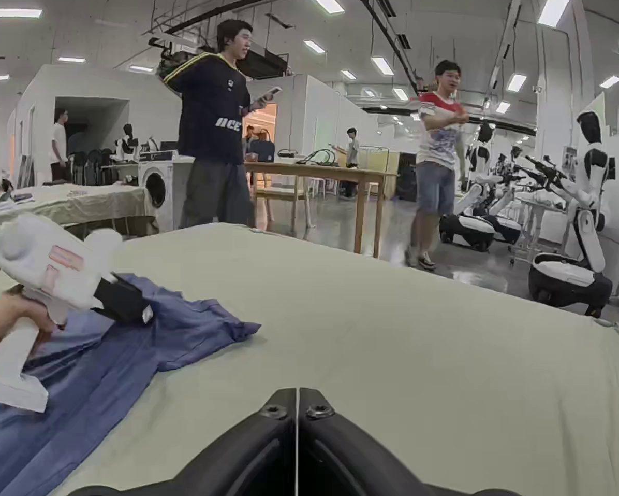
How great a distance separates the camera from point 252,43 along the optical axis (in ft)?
18.180

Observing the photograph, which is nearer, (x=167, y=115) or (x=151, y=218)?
(x=151, y=218)

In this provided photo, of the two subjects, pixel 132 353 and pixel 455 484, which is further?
pixel 132 353

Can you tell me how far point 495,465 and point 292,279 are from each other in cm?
58.2

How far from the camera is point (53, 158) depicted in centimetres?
437.9

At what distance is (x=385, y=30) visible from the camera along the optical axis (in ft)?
15.434

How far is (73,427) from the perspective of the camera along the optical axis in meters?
0.218

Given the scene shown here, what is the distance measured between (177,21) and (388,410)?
7676mm

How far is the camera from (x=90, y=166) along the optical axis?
524.3 cm

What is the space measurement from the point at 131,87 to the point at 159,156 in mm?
5186

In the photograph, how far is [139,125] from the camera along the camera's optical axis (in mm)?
5947

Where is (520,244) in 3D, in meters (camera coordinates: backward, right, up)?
(-3.748, 3.212, 0.105)

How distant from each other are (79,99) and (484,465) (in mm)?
7851

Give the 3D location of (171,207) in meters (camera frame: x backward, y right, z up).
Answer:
(-2.497, -1.268, 0.391)

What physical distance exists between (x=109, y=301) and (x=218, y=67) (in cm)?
167.3

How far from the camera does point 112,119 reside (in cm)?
562.8

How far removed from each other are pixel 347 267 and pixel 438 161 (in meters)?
1.943

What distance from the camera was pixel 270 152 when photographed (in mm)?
2560

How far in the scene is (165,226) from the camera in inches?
100.64

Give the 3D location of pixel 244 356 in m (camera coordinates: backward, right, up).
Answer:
(-0.405, -0.095, -0.159)

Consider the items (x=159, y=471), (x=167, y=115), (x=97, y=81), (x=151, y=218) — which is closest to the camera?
(x=159, y=471)

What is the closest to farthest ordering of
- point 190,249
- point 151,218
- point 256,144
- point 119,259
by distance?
point 119,259 → point 190,249 → point 151,218 → point 256,144

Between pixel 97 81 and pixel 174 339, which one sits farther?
pixel 97 81
